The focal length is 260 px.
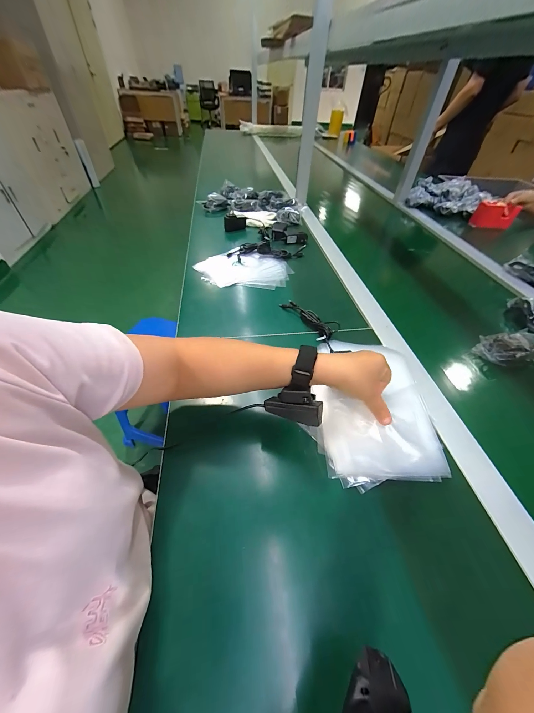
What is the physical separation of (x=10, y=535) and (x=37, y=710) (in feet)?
0.290

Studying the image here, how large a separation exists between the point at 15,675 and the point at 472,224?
4.678 feet

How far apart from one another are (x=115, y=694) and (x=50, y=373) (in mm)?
215

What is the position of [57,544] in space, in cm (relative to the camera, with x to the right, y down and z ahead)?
(-12.8, 11.5, 15.7)

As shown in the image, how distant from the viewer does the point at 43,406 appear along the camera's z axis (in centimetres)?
17.4

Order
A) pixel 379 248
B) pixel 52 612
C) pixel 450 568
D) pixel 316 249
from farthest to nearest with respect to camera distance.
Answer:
pixel 379 248
pixel 316 249
pixel 450 568
pixel 52 612

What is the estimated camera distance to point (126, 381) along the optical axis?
241mm

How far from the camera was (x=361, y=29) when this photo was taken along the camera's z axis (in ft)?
2.020

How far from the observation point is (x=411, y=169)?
1017 millimetres

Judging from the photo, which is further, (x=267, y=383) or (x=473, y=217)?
(x=473, y=217)

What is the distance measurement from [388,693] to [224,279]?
0.643 metres

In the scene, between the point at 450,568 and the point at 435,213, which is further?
the point at 435,213

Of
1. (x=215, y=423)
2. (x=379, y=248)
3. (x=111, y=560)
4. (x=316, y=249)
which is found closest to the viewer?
(x=111, y=560)

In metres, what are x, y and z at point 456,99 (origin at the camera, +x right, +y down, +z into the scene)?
(1.047, -1.420, 1.421)

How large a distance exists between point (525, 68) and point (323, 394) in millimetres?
2160

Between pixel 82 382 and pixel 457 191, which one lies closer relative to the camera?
pixel 82 382

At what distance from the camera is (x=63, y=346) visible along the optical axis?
201 millimetres

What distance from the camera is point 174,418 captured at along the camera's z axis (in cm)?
38.3

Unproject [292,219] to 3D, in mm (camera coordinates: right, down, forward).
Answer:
(86, -470, 882)

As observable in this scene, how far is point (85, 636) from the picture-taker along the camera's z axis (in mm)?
170

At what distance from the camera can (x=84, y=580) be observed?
169 mm

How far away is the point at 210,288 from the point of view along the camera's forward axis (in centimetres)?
62.1
